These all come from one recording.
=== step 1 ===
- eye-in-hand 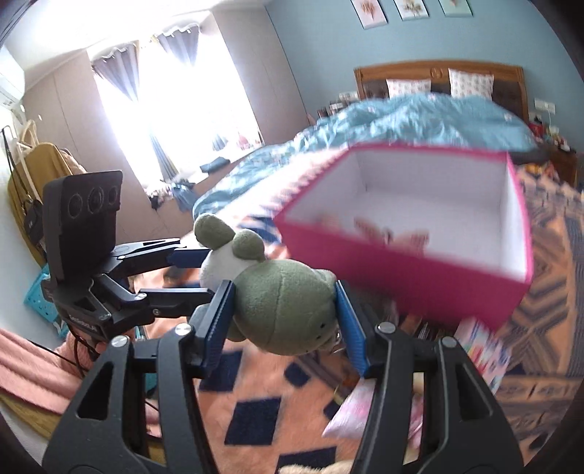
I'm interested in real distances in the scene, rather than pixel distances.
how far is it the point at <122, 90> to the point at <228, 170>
1.54 m
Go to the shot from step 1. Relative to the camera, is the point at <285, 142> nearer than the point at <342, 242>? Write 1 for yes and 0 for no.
0
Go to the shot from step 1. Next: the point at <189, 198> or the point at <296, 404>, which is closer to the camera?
the point at <296, 404>
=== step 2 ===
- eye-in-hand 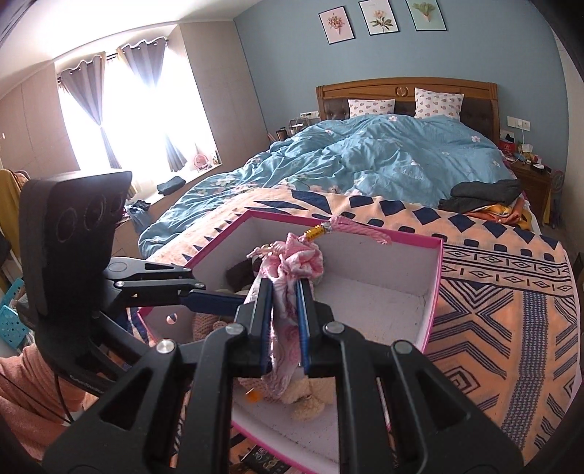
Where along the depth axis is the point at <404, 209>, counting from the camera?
0.43 m
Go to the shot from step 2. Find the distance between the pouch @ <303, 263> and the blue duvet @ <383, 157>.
0.98 m
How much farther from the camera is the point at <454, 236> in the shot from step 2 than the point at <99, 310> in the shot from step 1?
0.22 m
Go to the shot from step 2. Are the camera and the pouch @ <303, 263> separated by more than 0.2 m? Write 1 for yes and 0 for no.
0
